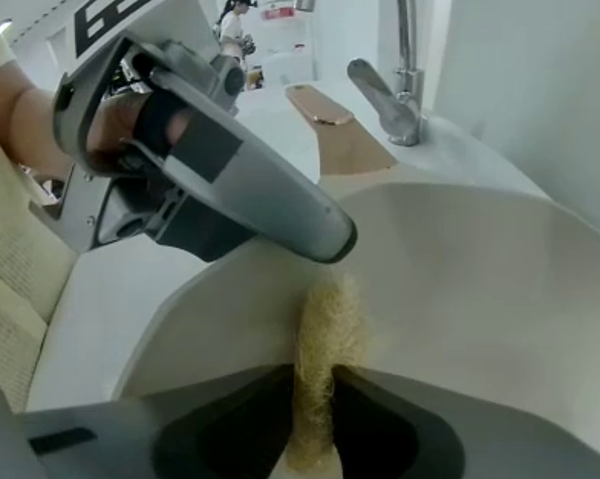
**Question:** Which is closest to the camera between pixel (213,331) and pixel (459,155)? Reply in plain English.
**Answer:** Depth-wise, of pixel (213,331) and pixel (459,155), the nearer is pixel (213,331).

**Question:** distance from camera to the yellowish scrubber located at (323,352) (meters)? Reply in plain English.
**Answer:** The distance between the lens and the yellowish scrubber located at (323,352) is 0.100 m.

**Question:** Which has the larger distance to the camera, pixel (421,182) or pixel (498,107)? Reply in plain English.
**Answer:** Of the two, pixel (421,182) and pixel (498,107), the farther is pixel (498,107).

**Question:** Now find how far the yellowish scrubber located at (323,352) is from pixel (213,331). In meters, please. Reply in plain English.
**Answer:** As the crow flies, pixel (213,331) to the yellowish scrubber located at (323,352) is 0.050 m.

